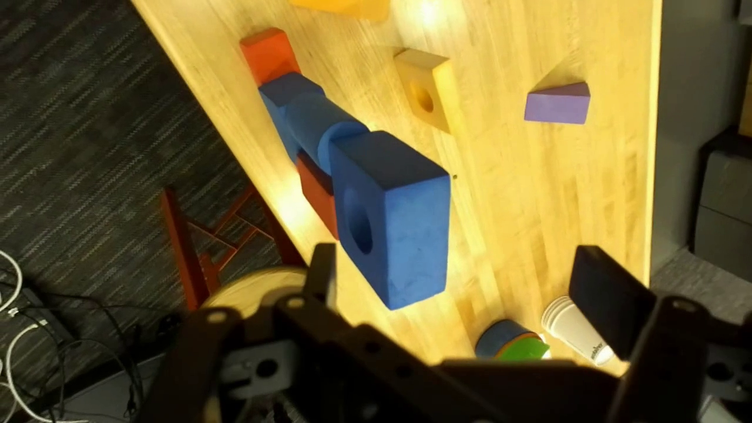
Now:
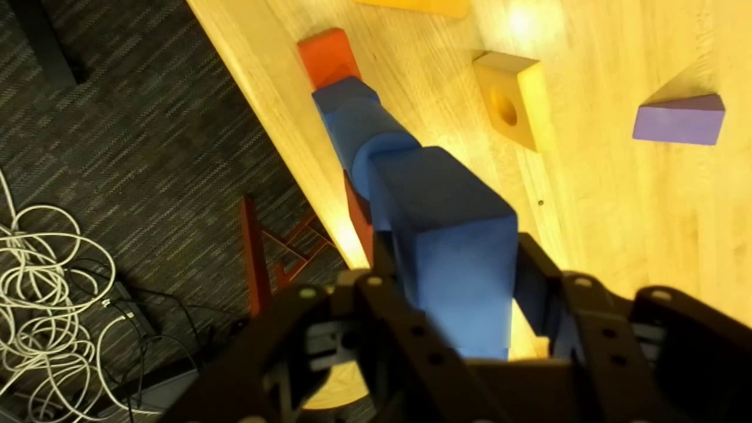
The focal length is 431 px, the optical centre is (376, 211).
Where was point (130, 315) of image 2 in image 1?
[43, 322]
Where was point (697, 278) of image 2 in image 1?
[579, 233]
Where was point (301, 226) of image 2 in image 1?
[229, 215]
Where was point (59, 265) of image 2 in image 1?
out of view
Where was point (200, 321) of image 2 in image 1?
[124, 321]
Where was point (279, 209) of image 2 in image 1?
[203, 199]
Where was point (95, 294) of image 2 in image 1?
[0, 303]
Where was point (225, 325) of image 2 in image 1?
[152, 323]
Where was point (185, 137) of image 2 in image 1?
[94, 129]
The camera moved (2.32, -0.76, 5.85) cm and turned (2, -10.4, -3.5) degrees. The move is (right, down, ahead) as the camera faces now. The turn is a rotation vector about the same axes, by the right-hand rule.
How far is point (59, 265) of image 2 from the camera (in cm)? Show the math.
Match in image 1: out of view, so can't triangulate
Depth ≈ 131.7 cm
